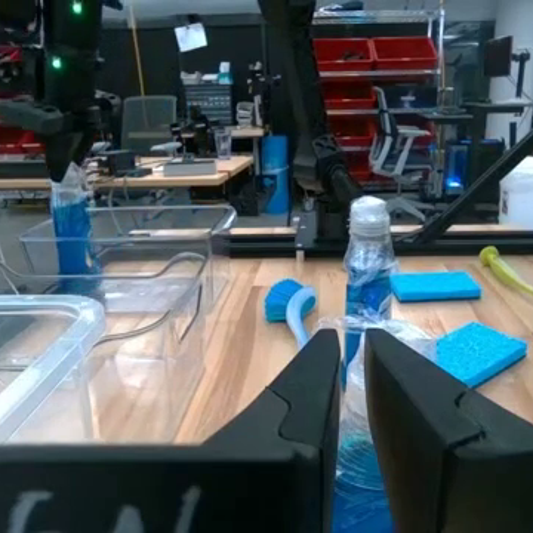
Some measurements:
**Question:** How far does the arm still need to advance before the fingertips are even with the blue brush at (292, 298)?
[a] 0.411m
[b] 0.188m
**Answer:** a

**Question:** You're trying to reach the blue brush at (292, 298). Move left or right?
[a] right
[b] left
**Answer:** b

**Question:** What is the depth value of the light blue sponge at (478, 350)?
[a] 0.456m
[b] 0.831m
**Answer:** a

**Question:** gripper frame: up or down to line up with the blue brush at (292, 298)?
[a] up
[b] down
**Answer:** b

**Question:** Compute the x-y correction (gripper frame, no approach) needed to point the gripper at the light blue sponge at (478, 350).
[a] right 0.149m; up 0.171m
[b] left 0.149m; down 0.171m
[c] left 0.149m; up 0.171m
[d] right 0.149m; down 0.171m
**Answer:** d

